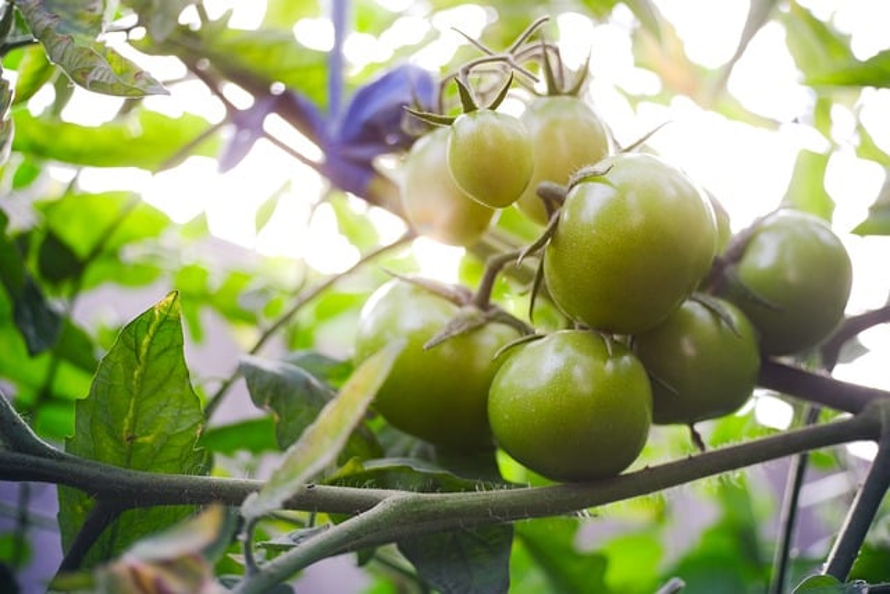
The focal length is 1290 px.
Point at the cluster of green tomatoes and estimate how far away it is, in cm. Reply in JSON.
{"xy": [607, 291], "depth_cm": 33.4}
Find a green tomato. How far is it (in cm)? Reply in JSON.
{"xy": [629, 245], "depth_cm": 33.0}
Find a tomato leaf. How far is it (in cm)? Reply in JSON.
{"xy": [136, 424], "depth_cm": 32.2}
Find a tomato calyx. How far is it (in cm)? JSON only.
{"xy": [465, 312], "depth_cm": 37.7}
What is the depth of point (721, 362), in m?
0.365
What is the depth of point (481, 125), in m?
0.321
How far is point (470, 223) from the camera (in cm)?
38.1
